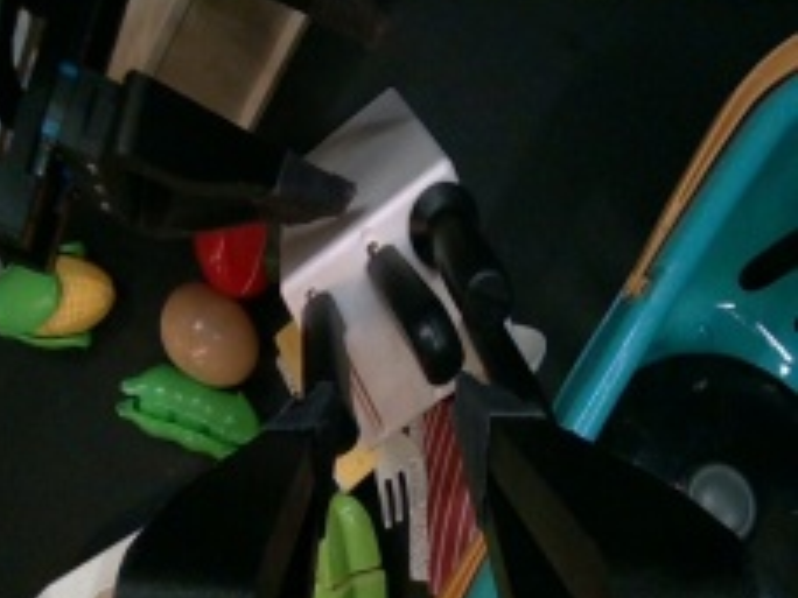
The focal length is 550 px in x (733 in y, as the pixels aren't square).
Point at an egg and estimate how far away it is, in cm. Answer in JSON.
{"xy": [208, 333], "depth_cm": 29.4}
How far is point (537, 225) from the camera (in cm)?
29.1
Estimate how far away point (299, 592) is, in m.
0.113
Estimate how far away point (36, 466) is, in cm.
35.1
